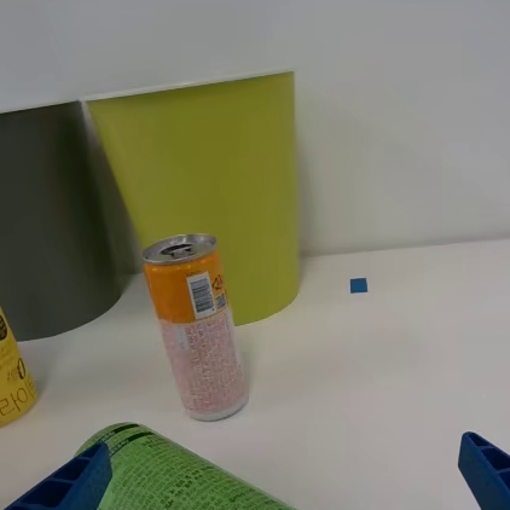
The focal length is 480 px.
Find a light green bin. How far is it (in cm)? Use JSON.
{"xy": [210, 186], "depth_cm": 41.5}
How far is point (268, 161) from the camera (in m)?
0.43
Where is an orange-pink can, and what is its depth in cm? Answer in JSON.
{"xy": [201, 328], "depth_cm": 32.1}
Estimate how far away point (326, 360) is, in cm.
41.5
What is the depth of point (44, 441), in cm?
36.2
